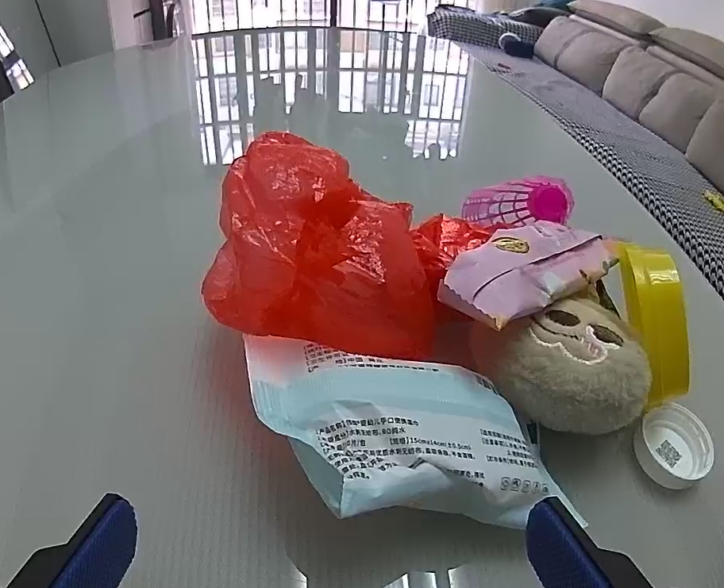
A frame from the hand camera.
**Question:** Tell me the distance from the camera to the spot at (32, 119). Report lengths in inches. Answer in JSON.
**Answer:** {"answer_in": 20.9}

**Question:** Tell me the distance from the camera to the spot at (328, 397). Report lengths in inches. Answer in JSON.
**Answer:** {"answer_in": 5.0}

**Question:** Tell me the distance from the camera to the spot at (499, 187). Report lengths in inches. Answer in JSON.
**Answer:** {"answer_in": 10.4}

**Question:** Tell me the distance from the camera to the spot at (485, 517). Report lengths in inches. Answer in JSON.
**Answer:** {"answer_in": 5.3}

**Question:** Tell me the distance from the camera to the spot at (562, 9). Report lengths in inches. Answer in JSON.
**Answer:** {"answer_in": 98.1}

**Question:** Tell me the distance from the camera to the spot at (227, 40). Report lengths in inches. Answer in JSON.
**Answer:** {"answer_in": 33.9}

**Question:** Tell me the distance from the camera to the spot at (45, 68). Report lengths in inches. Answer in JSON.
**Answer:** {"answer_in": 69.5}

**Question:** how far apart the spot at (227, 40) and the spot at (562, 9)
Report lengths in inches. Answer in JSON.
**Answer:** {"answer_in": 101.2}

